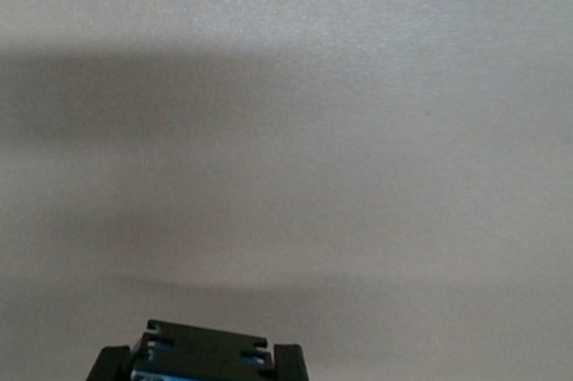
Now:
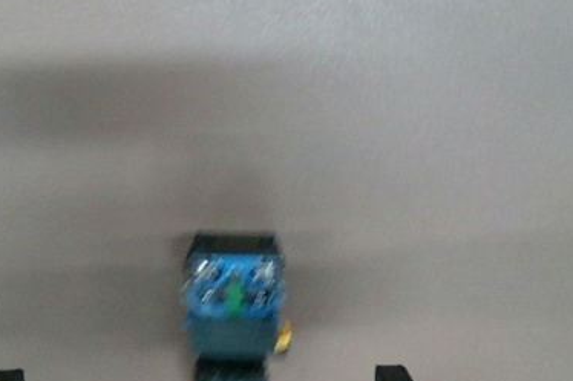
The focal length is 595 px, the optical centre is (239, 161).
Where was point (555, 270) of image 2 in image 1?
out of view
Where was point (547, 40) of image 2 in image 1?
out of view
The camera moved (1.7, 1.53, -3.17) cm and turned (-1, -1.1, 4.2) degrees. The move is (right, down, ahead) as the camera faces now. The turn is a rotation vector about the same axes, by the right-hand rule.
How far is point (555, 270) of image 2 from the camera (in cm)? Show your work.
Same point in image 1: out of view, so can't triangulate
Depth by eye ≈ 23.9 cm
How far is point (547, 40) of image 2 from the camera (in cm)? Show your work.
Same point in image 1: out of view, so can't triangulate
Depth by eye ≈ 22.0 cm
